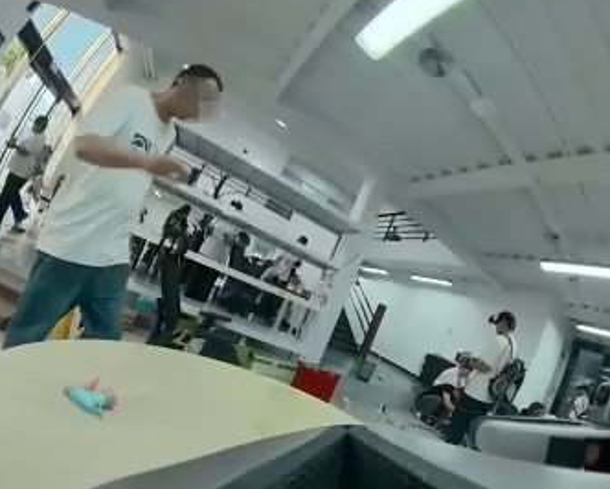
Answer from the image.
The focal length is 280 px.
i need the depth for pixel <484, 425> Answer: 0.134 metres
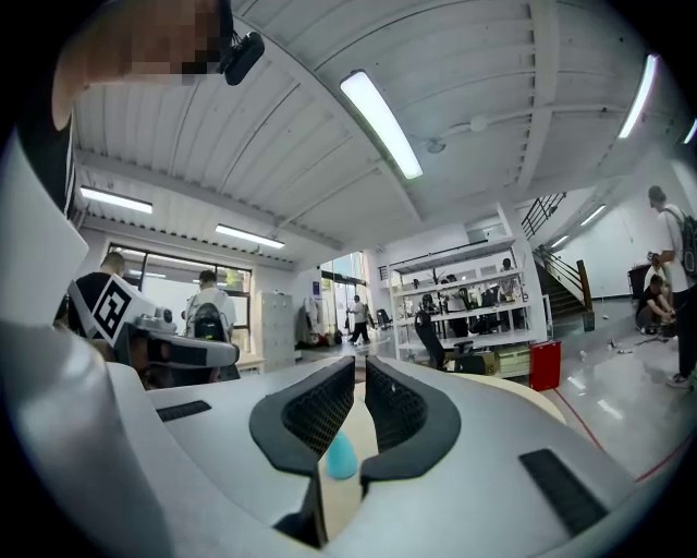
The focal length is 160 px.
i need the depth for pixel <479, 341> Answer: 1.808 metres
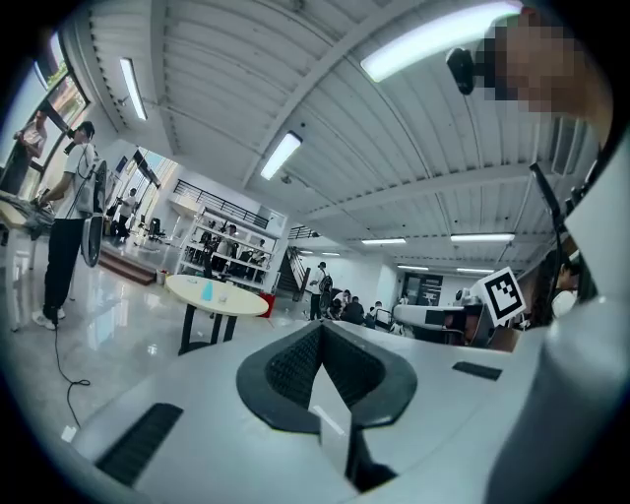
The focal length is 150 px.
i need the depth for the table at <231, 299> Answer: 1.192 metres
